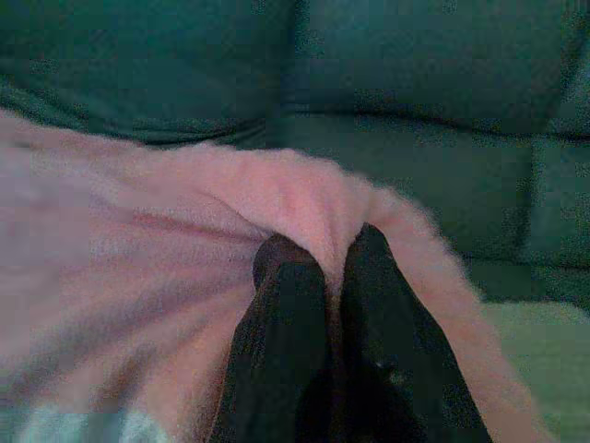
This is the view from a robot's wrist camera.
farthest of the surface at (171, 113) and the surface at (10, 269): the surface at (171, 113)
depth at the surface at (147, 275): 9.8 centimetres
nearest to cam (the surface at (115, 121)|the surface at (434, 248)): the surface at (434, 248)
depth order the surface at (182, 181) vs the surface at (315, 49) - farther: the surface at (315, 49)
